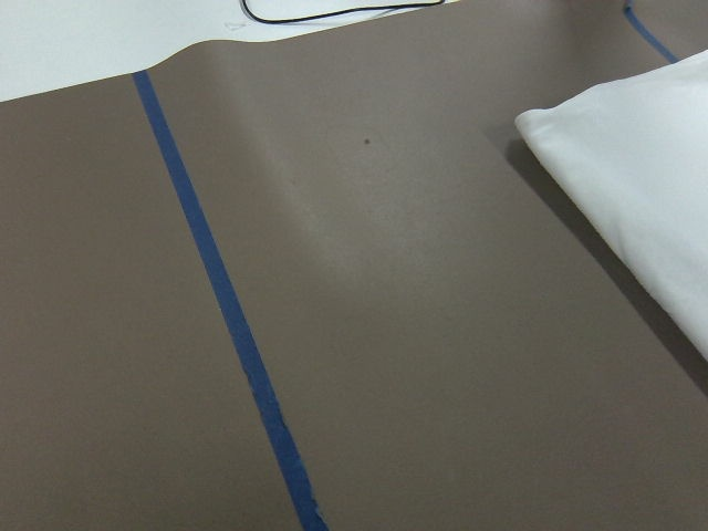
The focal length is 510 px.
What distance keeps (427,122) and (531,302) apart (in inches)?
5.73

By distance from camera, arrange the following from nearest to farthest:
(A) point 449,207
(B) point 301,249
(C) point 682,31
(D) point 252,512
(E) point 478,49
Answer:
(D) point 252,512
(B) point 301,249
(A) point 449,207
(E) point 478,49
(C) point 682,31

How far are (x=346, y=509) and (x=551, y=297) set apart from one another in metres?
0.161

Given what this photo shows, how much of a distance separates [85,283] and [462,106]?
10.59 inches

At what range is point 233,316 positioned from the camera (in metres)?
0.269

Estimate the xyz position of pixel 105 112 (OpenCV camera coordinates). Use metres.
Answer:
(-0.161, -0.101, 0.333)

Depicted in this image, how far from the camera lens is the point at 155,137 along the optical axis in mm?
326

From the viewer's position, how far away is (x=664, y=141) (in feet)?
1.210

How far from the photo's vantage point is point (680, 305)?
282mm

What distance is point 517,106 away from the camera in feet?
1.223

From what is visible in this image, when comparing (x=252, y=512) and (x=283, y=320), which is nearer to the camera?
(x=252, y=512)

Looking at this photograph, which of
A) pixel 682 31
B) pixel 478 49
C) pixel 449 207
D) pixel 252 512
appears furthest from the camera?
pixel 682 31

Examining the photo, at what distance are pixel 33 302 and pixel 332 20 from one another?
0.450 meters

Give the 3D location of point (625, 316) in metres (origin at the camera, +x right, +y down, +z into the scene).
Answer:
(0.153, 0.027, 0.291)

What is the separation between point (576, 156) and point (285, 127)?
0.190 metres

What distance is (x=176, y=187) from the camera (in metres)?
0.308

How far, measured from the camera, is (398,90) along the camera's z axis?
1.211 ft

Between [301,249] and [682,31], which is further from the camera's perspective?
[682,31]

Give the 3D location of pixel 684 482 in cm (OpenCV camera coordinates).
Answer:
(15.8, 10.3, 24.6)

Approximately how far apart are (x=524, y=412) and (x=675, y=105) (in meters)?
0.283

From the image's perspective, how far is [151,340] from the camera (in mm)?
259

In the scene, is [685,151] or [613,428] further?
[685,151]

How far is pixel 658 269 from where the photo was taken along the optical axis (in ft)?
0.962
